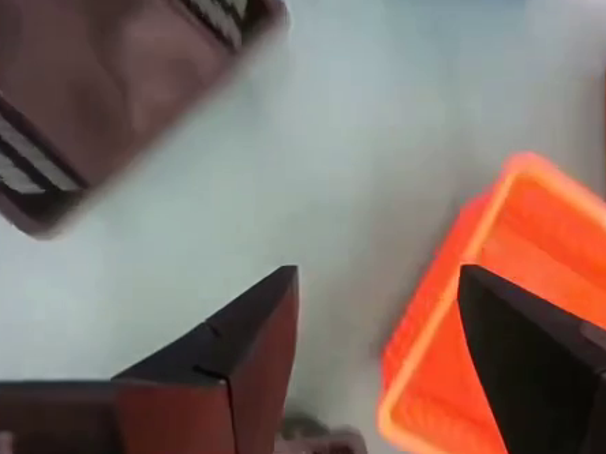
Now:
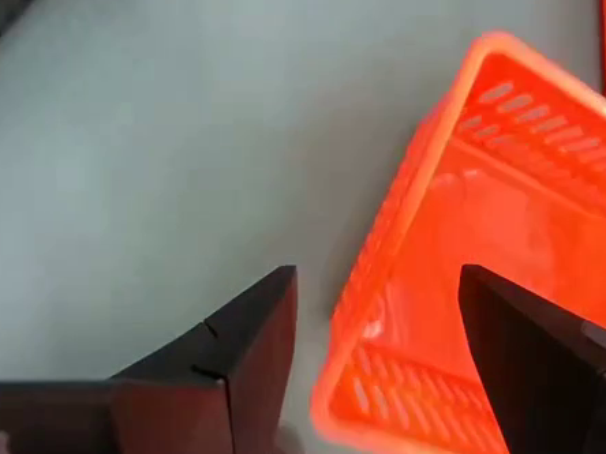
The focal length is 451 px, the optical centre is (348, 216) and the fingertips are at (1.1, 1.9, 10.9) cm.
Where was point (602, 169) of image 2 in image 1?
[605, 259]
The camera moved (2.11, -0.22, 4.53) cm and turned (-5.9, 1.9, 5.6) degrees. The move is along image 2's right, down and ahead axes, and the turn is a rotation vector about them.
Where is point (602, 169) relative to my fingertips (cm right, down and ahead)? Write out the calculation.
Match in image 1: (605, 259)
Lens distortion: too large to triangulate
Depth by eye ≈ 15.7 cm
Right of the camera = (x - centre x) × depth / focal length = (602 - 348) × 15.7 / 451 = 8.8 cm
Down from the camera = (y - centre y) × depth / focal length = (169 - 216) × 15.7 / 451 = -1.6 cm
Offset = (right, down, depth) - fingertips = (8.8, -1.6, 15.7) - (1.1, 1.9, 10.9) = (7.7, -3.5, 4.8) cm
Between the fingers? no
